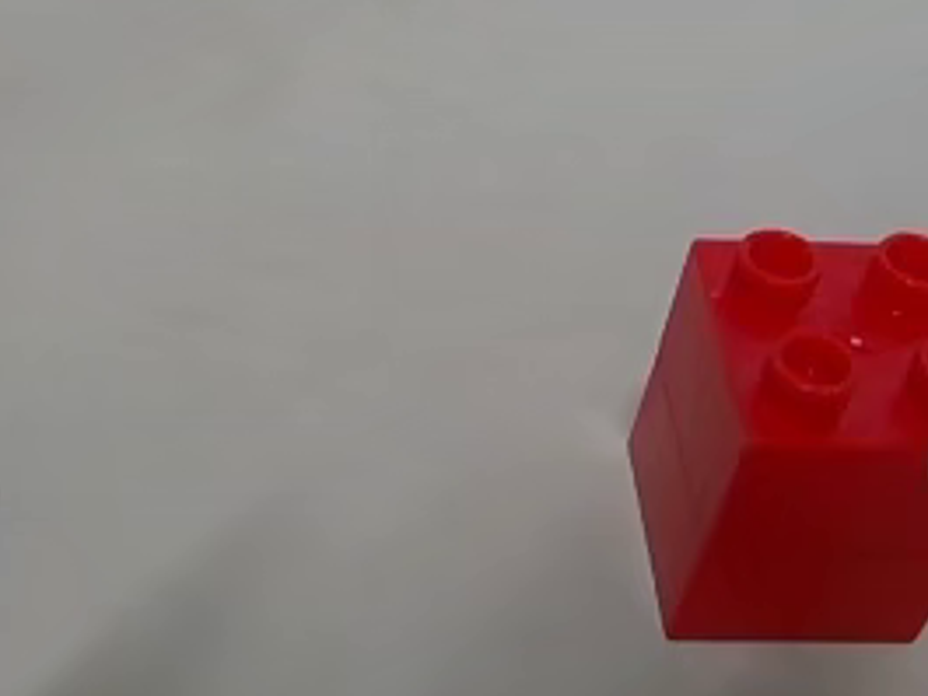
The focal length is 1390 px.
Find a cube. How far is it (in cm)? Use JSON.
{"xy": [821, 435], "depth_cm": 13.0}
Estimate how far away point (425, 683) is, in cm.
14.6
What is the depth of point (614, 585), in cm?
15.7
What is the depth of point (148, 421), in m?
0.171
